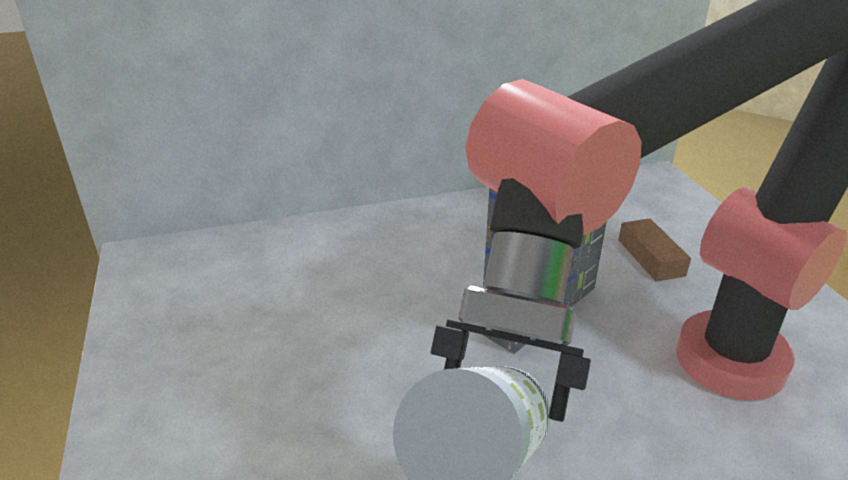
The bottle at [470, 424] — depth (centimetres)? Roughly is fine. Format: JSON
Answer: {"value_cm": 39}
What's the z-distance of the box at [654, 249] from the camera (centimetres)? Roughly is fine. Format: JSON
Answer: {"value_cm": 96}
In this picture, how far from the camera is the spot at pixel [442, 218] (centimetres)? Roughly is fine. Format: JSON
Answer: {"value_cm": 109}
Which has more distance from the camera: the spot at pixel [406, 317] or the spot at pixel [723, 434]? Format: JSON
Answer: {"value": "spot at pixel [406, 317]"}
